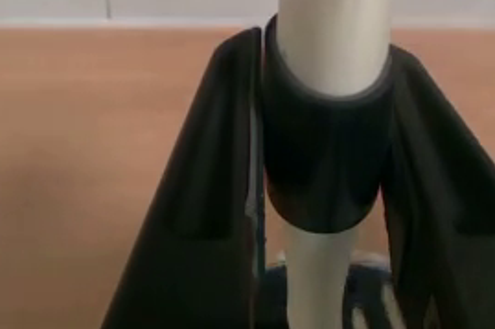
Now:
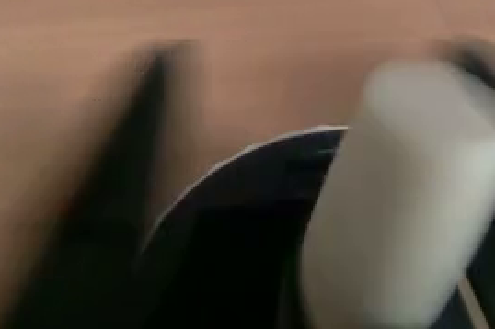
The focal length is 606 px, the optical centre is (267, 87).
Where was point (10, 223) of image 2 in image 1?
[18, 313]
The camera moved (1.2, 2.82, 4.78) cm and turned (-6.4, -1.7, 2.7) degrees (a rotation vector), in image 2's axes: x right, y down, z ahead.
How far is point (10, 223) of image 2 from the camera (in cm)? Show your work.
Match in image 1: (18, 313)
Lens distortion: small
With the camera's turn undone = (18, 313) rotated by (6.4, 1.7, -2.7) degrees = (56, 247)
Parallax in x = 56 - 10 = 46 px
Pixels from centre = 56 - 267 = -211 px
Depth = (focal length * move right - pixels from centre * move ahead) / parallax = (606 * 1.2 - (-211) * 4.78) / 46 = (727.2 - (-1008.58)) / 46 = 1735.78 / 46 = 37.7 cm
